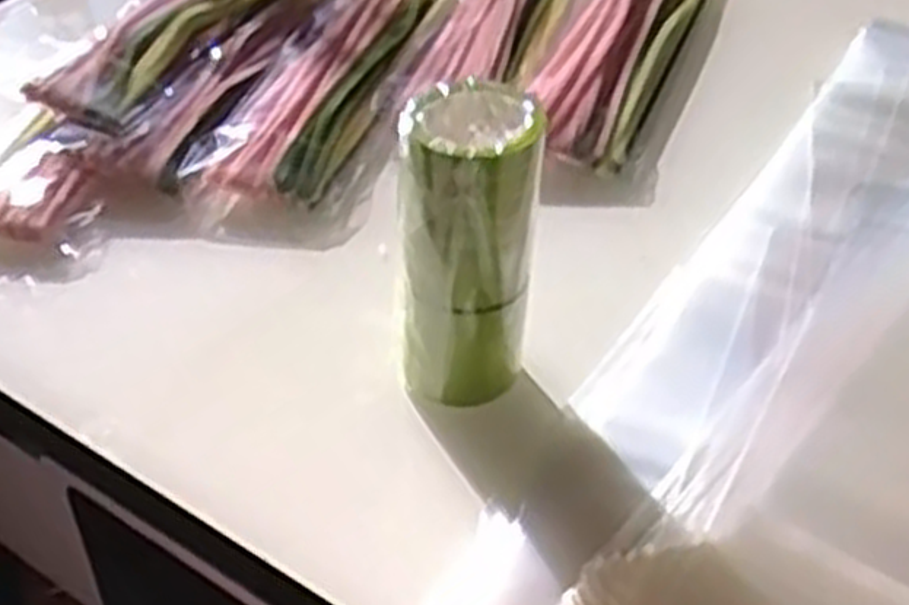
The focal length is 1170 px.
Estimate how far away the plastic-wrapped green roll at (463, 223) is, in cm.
56.3
